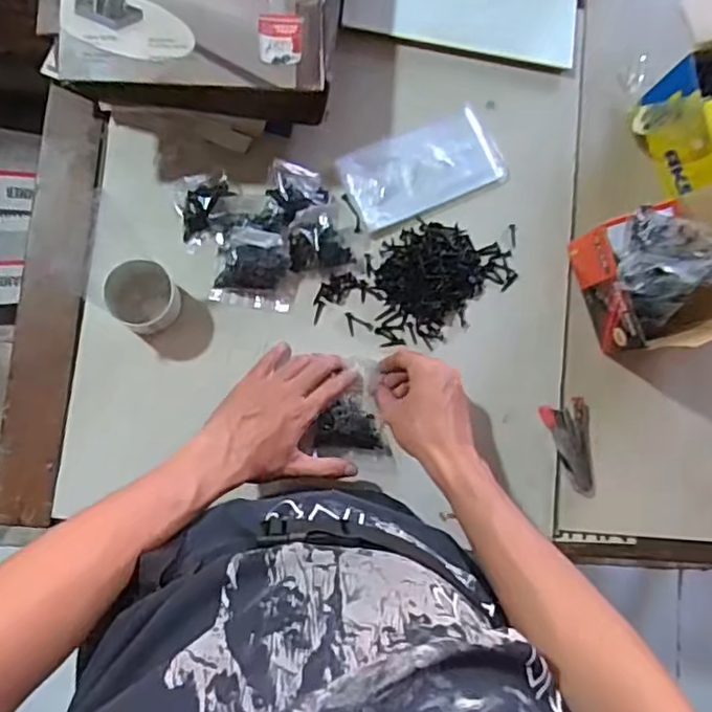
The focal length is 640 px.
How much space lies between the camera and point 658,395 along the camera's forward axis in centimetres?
66.1

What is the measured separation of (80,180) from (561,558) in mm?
534

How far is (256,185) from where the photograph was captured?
0.621m

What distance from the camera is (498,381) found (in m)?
0.648

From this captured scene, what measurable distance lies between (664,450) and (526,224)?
274 millimetres

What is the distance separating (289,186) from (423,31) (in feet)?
0.735

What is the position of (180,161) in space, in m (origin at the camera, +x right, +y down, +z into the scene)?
(-0.168, -0.187, 0.616)

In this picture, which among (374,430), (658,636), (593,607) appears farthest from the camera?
(658,636)

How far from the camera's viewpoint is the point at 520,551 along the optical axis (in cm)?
43.0

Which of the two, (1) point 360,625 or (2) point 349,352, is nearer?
(1) point 360,625

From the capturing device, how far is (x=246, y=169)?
2.043 feet

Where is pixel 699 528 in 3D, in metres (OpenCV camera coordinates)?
(0.353, 0.177, 0.659)

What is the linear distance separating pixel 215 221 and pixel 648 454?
49.3 centimetres

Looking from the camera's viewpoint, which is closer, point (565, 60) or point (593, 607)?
point (593, 607)

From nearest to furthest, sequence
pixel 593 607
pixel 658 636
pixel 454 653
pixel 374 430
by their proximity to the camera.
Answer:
pixel 454 653 < pixel 593 607 < pixel 374 430 < pixel 658 636

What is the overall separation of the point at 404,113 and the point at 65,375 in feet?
1.379

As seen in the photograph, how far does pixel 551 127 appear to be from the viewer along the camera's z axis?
0.679m

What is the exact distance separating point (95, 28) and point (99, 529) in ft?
1.290

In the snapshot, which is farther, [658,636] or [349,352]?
[658,636]

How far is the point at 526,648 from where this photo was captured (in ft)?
1.097

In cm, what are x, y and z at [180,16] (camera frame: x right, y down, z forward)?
(-14.3, -27.7, 52.3)

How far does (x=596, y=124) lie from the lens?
0.684 metres

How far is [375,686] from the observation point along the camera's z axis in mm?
257
